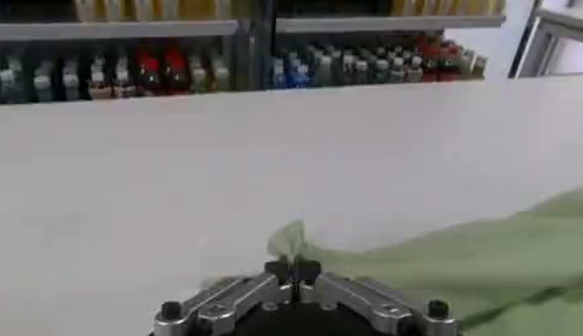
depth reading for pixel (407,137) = 456 millimetres
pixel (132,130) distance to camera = 412 millimetres
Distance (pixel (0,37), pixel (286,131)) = 932 millimetres
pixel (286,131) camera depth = 441 millimetres
